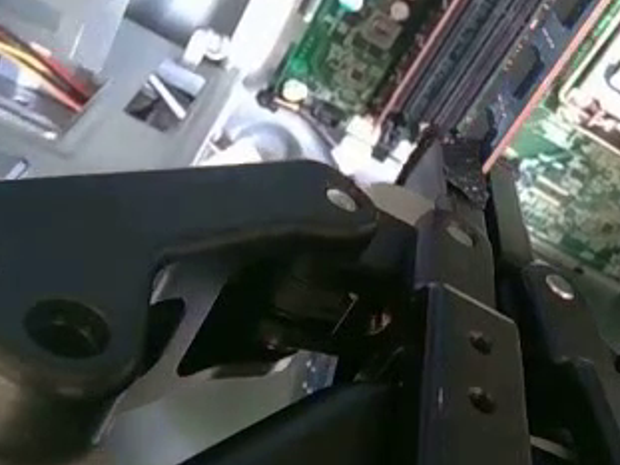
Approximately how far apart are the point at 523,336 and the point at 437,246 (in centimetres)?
1.8

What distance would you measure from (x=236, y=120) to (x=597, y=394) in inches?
9.66

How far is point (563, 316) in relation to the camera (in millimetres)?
113

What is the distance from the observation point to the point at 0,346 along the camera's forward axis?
0.225ft

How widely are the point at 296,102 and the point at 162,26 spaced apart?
0.193ft

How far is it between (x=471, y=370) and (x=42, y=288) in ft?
0.14

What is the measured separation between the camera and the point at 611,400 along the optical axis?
0.291ft

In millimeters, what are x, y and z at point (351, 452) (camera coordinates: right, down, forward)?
(4, 22, 78)

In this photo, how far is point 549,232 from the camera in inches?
12.46

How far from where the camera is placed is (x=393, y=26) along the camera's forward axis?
27.2 cm

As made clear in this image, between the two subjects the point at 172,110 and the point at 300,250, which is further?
the point at 172,110

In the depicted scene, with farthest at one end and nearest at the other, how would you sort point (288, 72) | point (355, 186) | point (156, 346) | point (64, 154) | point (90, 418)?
1. point (288, 72)
2. point (64, 154)
3. point (355, 186)
4. point (156, 346)
5. point (90, 418)

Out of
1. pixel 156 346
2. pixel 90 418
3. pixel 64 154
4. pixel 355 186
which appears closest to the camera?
pixel 90 418

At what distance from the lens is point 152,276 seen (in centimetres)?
8.4

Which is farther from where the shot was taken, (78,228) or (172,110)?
(172,110)

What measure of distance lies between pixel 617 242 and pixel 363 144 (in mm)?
113

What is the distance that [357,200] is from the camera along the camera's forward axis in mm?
117

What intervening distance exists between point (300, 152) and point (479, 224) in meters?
0.20

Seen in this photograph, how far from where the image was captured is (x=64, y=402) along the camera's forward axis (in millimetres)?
69

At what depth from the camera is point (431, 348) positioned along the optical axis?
0.09 meters

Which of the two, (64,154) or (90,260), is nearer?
(90,260)

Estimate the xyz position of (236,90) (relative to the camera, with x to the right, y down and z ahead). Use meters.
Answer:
(-0.027, -0.054, 0.306)

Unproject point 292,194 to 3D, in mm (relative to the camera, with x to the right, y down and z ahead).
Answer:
(-2, -5, 109)
